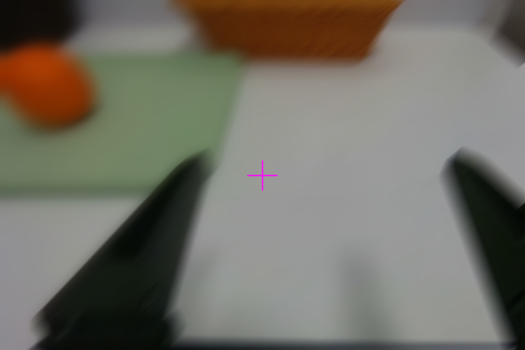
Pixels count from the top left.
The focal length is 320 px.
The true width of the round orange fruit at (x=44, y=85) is 0.072 metres.
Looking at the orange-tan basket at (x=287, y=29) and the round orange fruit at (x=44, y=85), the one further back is the orange-tan basket.
